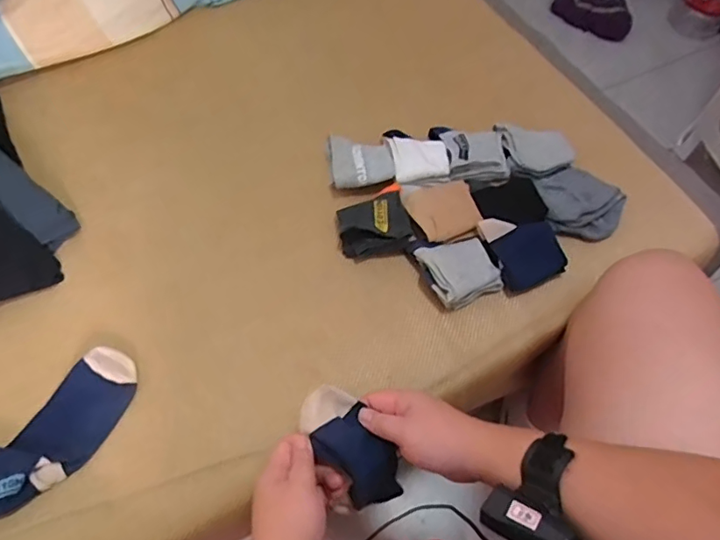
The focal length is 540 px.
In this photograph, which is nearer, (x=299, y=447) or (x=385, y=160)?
(x=299, y=447)

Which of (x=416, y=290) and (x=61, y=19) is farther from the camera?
(x=61, y=19)

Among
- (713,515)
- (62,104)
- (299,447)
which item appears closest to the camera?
(713,515)

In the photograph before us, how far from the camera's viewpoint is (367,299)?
67.9 cm

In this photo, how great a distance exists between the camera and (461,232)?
69.4 cm

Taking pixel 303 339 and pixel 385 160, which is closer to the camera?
pixel 303 339

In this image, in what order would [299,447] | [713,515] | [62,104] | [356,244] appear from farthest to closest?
[62,104]
[356,244]
[299,447]
[713,515]

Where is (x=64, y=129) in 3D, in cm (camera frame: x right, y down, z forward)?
(-43.2, -20.5, 78.4)

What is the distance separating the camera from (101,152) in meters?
0.771

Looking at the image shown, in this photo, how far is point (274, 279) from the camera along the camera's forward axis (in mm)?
694

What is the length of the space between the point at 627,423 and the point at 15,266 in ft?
2.332

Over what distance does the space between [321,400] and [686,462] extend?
310 mm

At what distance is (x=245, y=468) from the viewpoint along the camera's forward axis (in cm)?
58.2

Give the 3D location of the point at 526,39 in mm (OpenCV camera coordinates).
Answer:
(267, -368, 859)

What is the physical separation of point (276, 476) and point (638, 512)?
0.297 metres

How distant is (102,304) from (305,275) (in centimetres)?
25.2

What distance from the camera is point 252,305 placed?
0.674m

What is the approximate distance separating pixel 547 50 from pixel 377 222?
17.81 inches

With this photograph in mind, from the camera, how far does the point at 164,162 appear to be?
779mm

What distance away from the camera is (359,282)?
68.8cm

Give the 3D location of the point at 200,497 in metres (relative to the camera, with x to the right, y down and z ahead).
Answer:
(-0.170, 0.242, 0.571)

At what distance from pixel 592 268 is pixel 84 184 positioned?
27.53 inches

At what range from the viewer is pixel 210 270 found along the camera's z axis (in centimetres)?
70.0
